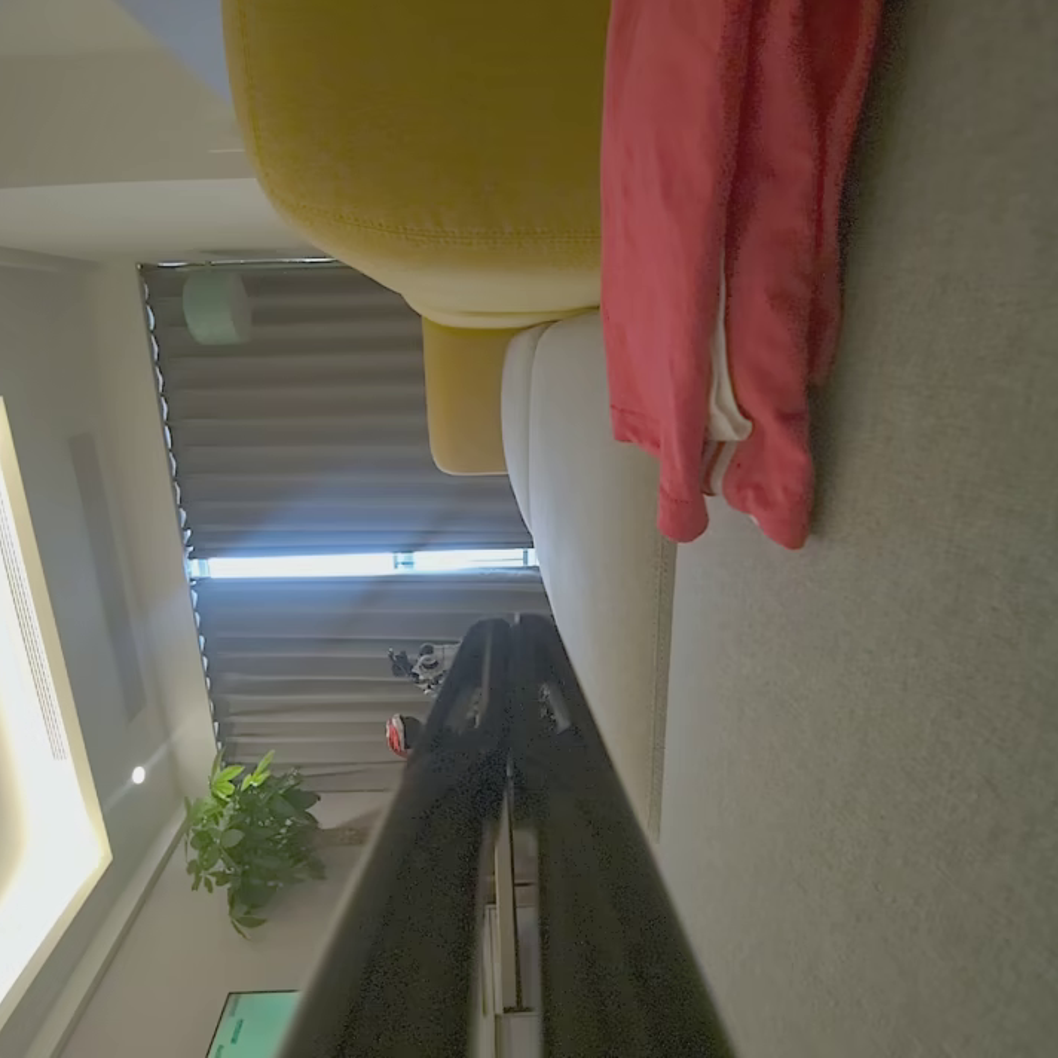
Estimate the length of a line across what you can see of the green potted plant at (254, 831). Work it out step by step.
Actual size ≈ 71.9 cm
Edge pixels: (193, 885), (305, 789)
Size in the image = √((305 - 193)² + (885 - 789)²) = 148 px
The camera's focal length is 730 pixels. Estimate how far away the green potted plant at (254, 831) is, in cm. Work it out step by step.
Depth = focal length · actual size / size in the image = 730 · 71.9 / 148 = 354.6 cm
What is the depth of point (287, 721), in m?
4.27
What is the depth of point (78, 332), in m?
3.45
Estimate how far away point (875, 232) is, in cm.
20.5
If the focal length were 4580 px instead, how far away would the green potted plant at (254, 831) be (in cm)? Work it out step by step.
Depth = focal length · actual size / size in the image = 4580 · 71.9 / 148 = 2225.0 cm
